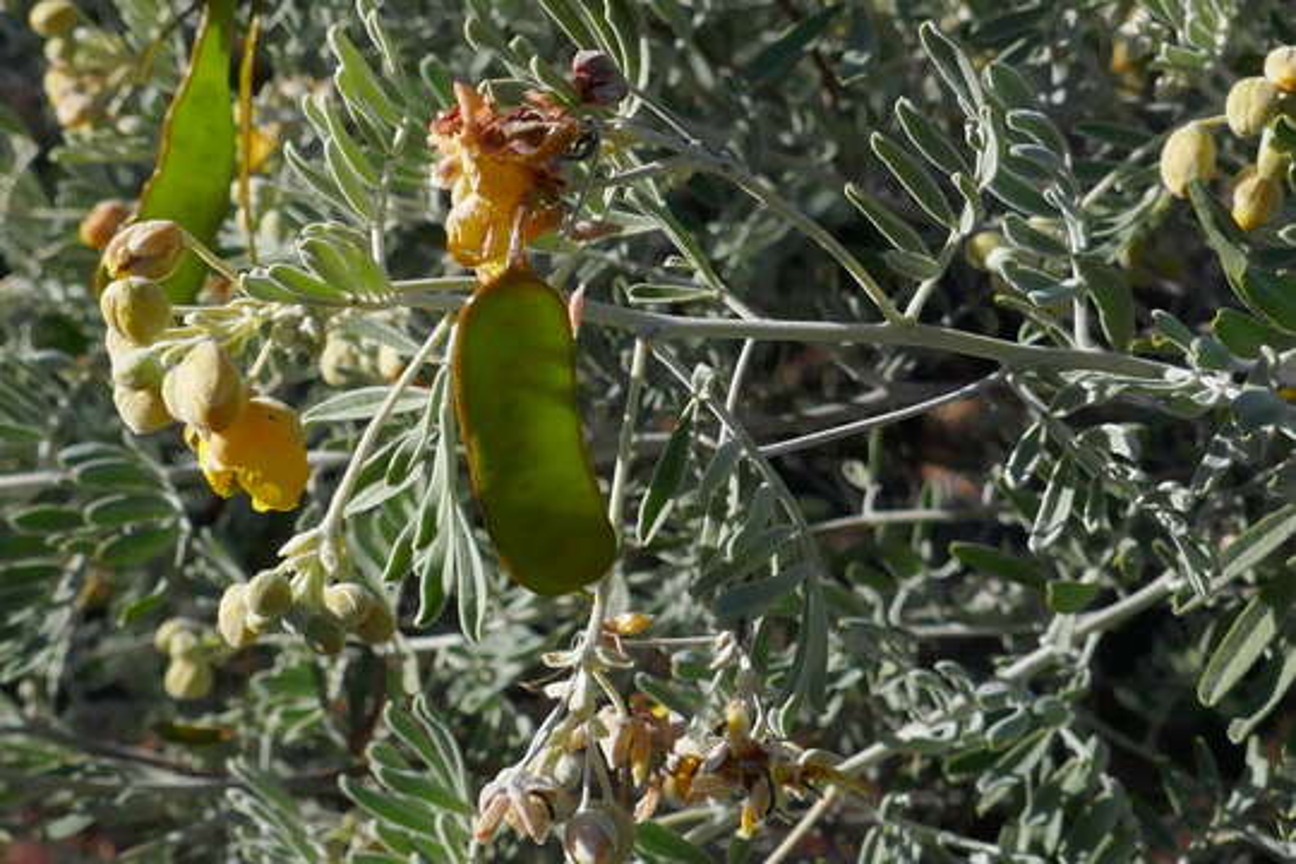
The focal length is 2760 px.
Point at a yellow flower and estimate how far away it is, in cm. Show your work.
Position in the image: (255, 454)
Edges: (186, 433), (308, 474)
Apparent size = sqrt((308 - 186)^2 + (474 - 433)^2) = 129 px
True size ≈ 1.6 cm
Depth = focal length * true size / apparent size = 2760 * 1.6 / 129 = 34.2 cm
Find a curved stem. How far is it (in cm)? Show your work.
Position in the image: (375, 430)
Edges: (320, 534), (442, 318)
Apparent size = sqrt((442 - 320)^2 + (534 - 318)^2) = 248 px
True size ≈ 3.2 cm
Depth = focal length * true size / apparent size = 2760 * 3.2 / 248 = 35.6 cm
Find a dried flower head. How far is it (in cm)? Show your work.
Position in the image: (500, 174)
Edges: (483, 272), (531, 94)
Apparent size = sqrt((531 - 483)^2 + (272 - 94)^2) = 184 px
True size ≈ 2.2 cm
Depth = focal length * true size / apparent size = 2760 * 2.2 / 184 = 33.0 cm
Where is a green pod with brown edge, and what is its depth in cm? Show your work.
Position in the image: (529, 435)
Edges: (498, 277), (562, 594)
Apparent size = sqrt((562 - 498)^2 + (594 - 277)^2) = 323 px
True size ≈ 3.8 cm
Depth = focal length * true size / apparent size = 2760 * 3.8 / 323 = 32.5 cm
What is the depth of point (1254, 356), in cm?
37.4
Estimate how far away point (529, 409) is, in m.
0.321
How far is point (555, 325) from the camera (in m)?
0.321
